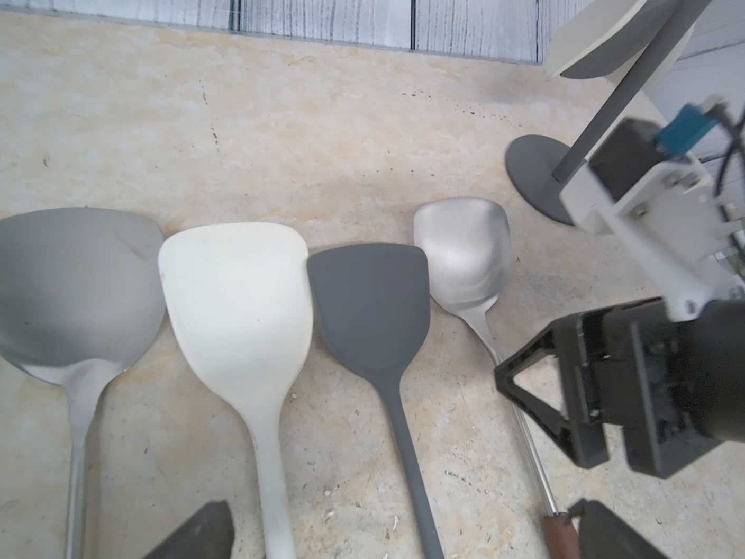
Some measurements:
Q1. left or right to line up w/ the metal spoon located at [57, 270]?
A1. With respect to the fingers, the metal spoon located at [57, 270] is located on the left.

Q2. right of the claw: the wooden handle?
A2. Yes

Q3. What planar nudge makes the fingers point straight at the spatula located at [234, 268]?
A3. The in-plane displacement between the gripper axis and the spatula located at [234, 268] amounts to 10.1 cm left and 0.8 cm up.

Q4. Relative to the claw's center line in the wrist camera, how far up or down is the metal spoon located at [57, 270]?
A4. In the gripper's frame, the metal spoon located at [57, 270] sits relative to its pointing line, up or down, at 1.4 cm up.

